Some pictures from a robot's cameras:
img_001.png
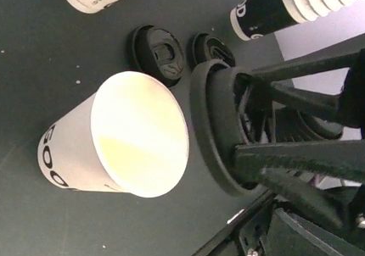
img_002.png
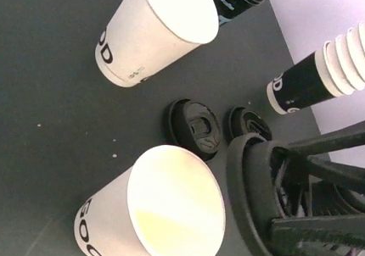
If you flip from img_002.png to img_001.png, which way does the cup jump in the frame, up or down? up
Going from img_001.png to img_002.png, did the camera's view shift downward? no
